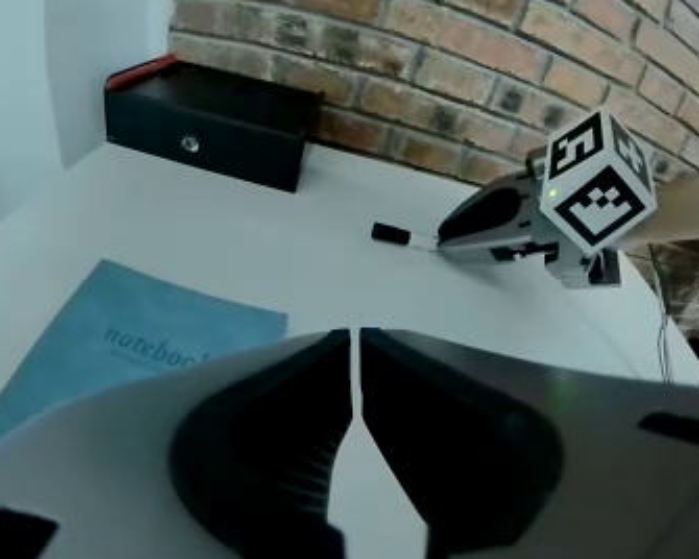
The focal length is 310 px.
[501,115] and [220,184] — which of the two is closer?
[220,184]

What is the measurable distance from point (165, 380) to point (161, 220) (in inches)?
9.40

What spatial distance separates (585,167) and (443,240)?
162 mm

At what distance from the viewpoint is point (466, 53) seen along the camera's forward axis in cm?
32.6

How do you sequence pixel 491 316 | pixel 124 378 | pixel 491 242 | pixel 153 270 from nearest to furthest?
pixel 124 378 → pixel 153 270 → pixel 491 242 → pixel 491 316

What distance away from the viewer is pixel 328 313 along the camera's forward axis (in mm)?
256

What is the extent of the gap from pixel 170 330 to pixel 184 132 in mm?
217

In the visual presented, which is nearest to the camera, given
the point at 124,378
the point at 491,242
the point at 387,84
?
the point at 124,378

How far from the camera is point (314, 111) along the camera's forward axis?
335 mm

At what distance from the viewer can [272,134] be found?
286 millimetres

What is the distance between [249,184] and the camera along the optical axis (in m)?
0.330

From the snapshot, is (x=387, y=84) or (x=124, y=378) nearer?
(x=124, y=378)

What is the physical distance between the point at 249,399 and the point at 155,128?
34.1 centimetres

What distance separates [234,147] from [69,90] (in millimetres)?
194

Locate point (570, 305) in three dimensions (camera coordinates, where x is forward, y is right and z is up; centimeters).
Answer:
(33.5, 25.3, -4.4)

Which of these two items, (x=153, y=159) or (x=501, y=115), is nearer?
(x=153, y=159)

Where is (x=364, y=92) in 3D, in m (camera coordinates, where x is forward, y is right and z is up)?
(0.376, 0.021, 0.251)

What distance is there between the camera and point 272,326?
0.728 feet

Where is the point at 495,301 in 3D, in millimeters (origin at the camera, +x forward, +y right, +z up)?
(312, 146, -27)

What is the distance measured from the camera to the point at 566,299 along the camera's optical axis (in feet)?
1.116

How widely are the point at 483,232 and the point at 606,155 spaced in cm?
13.4

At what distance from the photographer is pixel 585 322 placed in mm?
321

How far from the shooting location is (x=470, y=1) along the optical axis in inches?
10.81
